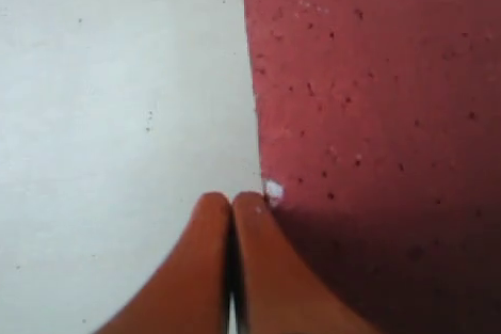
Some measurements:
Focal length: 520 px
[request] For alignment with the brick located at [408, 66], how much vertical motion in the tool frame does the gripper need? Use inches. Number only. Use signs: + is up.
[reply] 1.5
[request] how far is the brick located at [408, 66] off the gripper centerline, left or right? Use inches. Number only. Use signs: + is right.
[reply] 1.5
